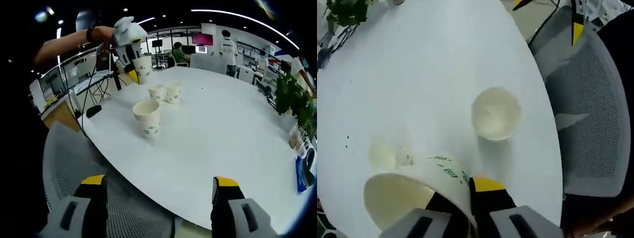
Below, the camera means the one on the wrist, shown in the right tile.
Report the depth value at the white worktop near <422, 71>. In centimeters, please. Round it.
30

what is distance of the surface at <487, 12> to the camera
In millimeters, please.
333

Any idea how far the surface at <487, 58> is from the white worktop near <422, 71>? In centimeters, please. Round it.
17

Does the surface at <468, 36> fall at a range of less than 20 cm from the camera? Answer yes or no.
No.

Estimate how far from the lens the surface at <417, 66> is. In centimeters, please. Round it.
30

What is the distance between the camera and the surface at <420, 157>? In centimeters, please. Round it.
27

